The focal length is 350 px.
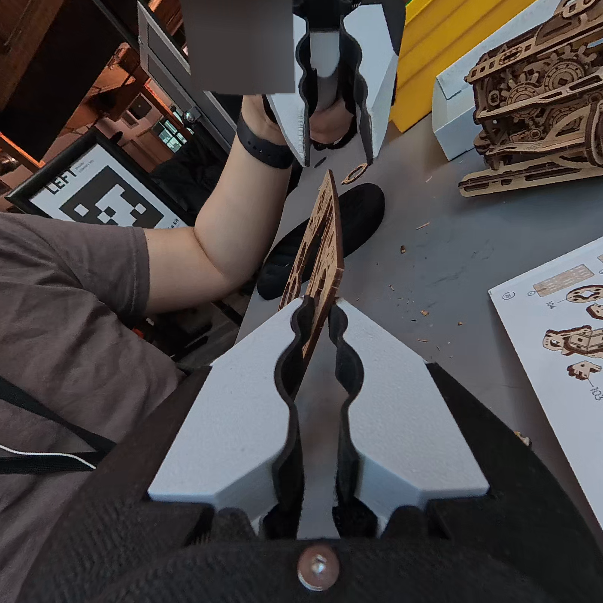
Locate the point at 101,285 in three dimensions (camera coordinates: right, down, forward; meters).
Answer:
(-0.224, -0.014, 0.412)

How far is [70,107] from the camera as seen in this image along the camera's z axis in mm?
5159

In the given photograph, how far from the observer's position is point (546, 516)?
5.4 cm

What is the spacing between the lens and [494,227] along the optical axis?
9.24 inches

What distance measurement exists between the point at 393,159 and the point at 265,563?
49.1cm

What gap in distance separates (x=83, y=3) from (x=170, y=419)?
6079 millimetres

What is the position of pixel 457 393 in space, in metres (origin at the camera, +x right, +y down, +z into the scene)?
(0.039, 0.023, 0.082)

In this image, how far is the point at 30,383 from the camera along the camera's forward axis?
0.31 meters

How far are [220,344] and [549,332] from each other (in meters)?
2.51

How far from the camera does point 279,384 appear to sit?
0.09m

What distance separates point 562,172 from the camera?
0.685 ft

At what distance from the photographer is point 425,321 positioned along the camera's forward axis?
0.22 metres

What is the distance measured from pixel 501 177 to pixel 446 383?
0.21 metres

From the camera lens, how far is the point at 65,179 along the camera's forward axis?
2.558 ft

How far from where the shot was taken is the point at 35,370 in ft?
1.03

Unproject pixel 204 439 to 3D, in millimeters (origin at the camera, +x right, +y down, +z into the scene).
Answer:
(-21, 30, 74)

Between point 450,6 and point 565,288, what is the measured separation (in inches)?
16.35
